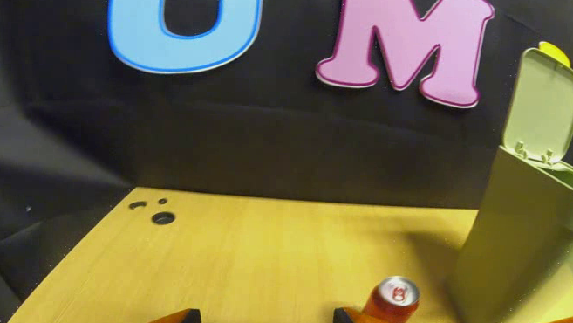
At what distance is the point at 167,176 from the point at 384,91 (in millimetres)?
512

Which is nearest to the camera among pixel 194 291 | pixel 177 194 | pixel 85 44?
pixel 194 291

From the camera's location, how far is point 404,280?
28.2cm

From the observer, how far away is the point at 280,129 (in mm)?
545

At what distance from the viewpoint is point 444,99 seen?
488 mm

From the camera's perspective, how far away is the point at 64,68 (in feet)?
1.41

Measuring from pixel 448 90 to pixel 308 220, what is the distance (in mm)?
439

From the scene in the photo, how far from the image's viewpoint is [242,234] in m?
0.53

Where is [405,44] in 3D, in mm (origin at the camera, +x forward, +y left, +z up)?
(443, -221, 249)

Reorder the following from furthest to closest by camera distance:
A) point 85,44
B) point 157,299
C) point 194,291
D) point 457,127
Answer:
1. point 457,127
2. point 85,44
3. point 194,291
4. point 157,299

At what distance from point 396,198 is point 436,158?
0.16m

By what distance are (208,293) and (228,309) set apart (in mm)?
46

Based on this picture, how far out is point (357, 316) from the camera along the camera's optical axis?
12.9 centimetres

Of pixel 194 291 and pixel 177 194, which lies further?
pixel 177 194

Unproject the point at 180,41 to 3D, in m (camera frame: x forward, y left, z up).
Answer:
(0.438, 0.185, 0.252)

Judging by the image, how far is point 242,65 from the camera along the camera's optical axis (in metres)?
0.47

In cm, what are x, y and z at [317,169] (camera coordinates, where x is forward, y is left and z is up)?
(59.8, -6.6, -2.0)

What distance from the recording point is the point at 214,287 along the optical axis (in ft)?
1.24

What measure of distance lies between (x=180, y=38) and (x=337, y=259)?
1.769ft

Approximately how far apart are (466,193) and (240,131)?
0.57m

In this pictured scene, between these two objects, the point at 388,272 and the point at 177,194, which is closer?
the point at 388,272

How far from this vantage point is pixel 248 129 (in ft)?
1.79

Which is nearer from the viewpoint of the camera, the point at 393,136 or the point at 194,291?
the point at 194,291
